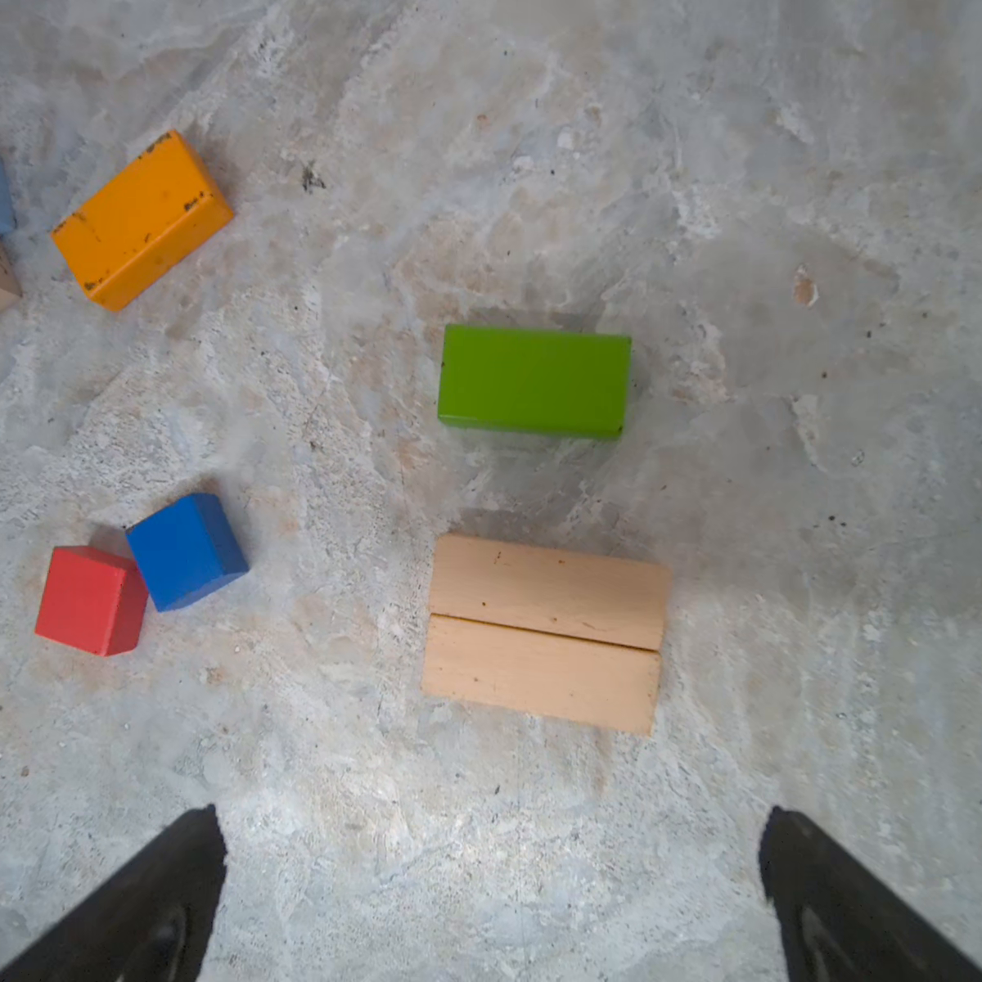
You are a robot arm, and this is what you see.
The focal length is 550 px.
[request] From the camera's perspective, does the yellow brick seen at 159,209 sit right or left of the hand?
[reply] Left
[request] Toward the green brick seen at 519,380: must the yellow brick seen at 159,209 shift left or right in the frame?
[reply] Right
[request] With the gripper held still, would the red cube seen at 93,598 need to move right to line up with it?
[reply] Yes
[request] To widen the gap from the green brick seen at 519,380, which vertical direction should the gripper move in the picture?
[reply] Down
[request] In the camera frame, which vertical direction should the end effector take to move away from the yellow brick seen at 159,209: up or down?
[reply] Down
